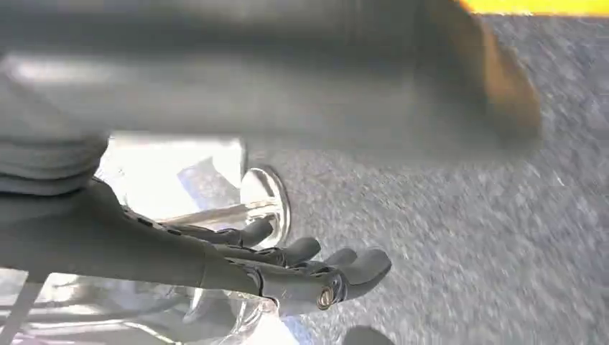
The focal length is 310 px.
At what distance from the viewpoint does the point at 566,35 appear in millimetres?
348

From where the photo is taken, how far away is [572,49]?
346 millimetres
